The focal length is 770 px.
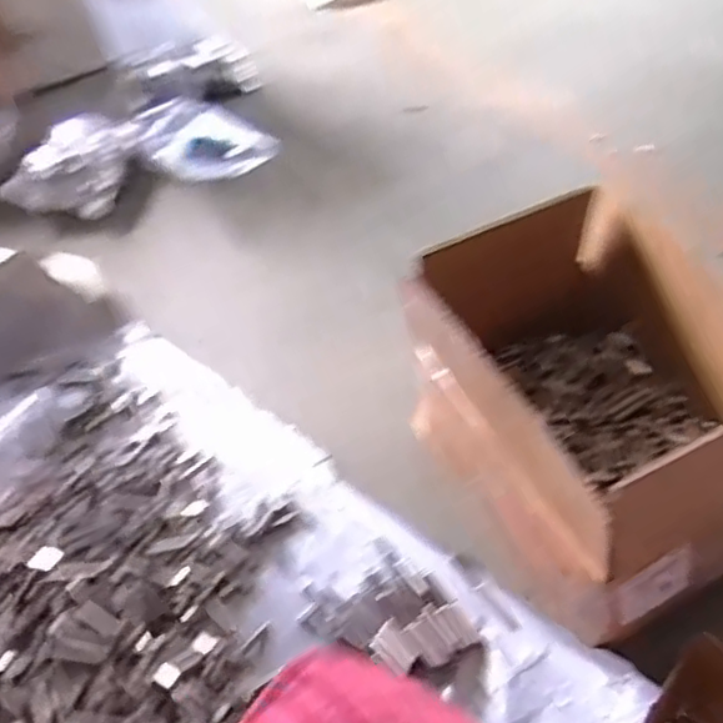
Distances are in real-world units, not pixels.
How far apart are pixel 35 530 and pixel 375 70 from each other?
1.056 metres

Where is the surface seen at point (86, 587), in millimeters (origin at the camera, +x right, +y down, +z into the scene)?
(-263, 223, 778)

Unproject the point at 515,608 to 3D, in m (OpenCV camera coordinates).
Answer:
(0.159, 0.259, 0.771)

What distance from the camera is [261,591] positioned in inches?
32.63

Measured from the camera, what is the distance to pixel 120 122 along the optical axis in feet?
4.567

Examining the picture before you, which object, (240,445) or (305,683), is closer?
(305,683)

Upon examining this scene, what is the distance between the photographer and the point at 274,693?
0.380 m

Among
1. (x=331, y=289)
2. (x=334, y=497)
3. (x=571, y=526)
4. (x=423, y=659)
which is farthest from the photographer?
(x=331, y=289)

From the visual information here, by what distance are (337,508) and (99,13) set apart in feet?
2.993

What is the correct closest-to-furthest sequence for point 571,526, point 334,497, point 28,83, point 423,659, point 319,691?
1. point 319,691
2. point 571,526
3. point 423,659
4. point 334,497
5. point 28,83

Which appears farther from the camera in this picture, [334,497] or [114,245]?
[114,245]

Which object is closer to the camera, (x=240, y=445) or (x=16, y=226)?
(x=240, y=445)

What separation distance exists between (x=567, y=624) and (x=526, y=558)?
0.078 meters

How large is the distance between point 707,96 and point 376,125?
67.5 centimetres

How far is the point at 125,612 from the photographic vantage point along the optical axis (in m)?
0.768

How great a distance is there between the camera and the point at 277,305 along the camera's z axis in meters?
1.270

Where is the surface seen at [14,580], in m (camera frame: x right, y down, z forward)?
(-0.338, 0.221, 0.805)

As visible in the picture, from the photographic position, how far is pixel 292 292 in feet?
4.157

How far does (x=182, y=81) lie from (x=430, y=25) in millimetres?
470

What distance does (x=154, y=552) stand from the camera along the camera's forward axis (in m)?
0.842

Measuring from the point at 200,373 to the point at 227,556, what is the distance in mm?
297

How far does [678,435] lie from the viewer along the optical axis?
28.49 inches

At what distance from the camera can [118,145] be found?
4.421ft
